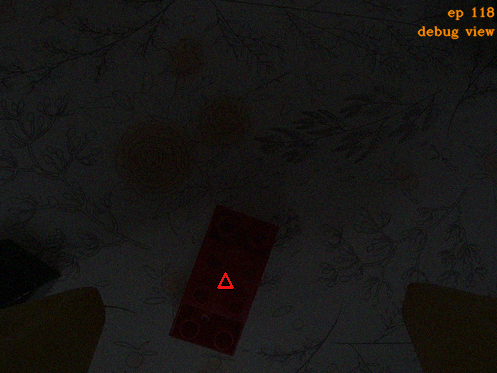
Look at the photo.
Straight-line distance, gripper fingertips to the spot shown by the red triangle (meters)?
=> About 0.048 m
